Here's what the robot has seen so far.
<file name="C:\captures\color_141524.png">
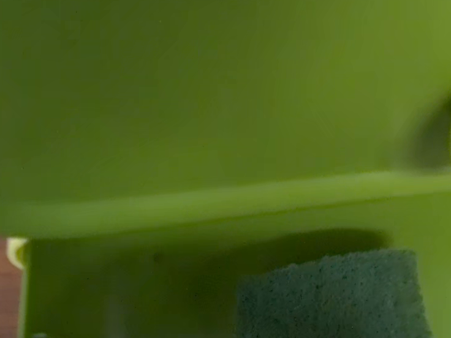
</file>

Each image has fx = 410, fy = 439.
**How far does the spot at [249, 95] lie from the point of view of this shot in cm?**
It's roughly 6.5 centimetres from the lens.

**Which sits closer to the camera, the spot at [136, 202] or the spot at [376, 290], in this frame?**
The spot at [136, 202].

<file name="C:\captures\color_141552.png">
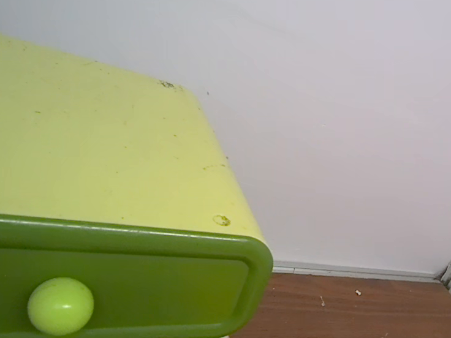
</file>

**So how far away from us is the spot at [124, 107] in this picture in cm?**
It's 30.5 centimetres away.

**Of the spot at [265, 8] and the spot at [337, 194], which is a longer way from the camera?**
My answer is the spot at [337, 194].

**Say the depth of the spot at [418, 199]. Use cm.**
Looks like 61.6 centimetres.

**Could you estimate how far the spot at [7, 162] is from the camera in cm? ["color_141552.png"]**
The camera is 21.9 centimetres from the spot at [7, 162].

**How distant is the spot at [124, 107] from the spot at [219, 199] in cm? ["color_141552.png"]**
Just about 10.1 centimetres.

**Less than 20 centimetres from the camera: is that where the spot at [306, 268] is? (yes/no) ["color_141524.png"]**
yes

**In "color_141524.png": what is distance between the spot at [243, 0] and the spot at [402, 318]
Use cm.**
Just about 10.3 centimetres.

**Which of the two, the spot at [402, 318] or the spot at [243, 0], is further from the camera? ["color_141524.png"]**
That's the spot at [402, 318].

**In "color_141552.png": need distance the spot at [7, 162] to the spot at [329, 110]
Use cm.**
Somewhere around 37.5 centimetres.

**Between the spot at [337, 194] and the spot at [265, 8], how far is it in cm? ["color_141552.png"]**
The distance is about 25.1 centimetres.

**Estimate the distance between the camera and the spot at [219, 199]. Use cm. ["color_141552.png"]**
Looks like 24.0 centimetres.

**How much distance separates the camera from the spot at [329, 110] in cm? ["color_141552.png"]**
Around 51.6 centimetres.

